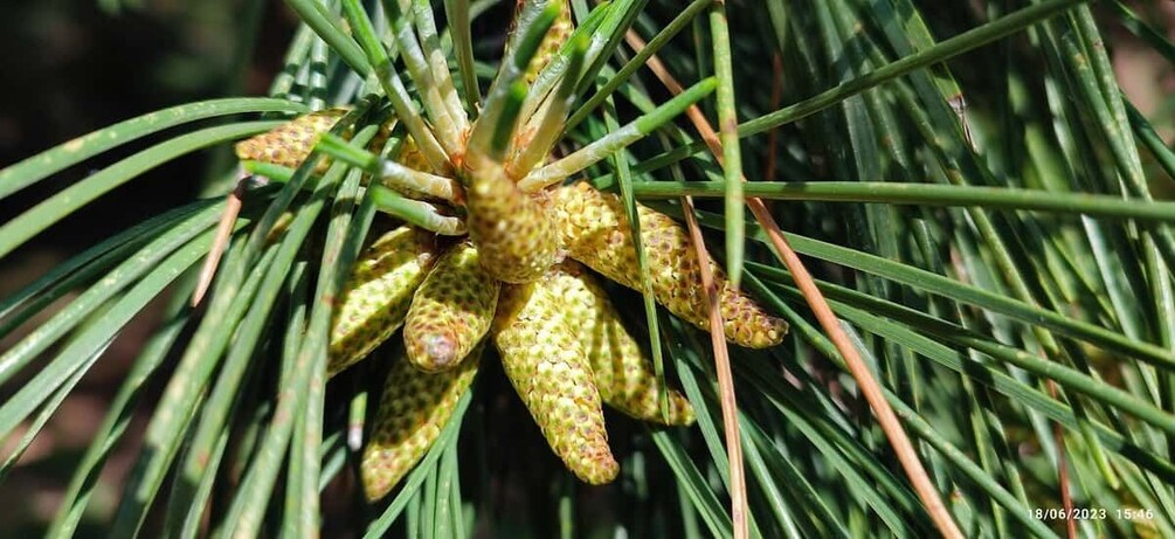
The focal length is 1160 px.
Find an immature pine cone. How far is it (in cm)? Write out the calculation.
Pixel: (667, 262)
Edges: (551, 197), (779, 341)
Size in the image = √((779 - 551)² + (341 - 197)²) = 270 px
True size ≈ 2.6 cm
Depth = focal length · true size / size in the image = 1160 · 2.6 / 270 = 11.2 cm
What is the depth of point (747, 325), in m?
0.11
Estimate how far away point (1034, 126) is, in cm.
13.5
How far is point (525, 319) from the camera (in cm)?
11.1
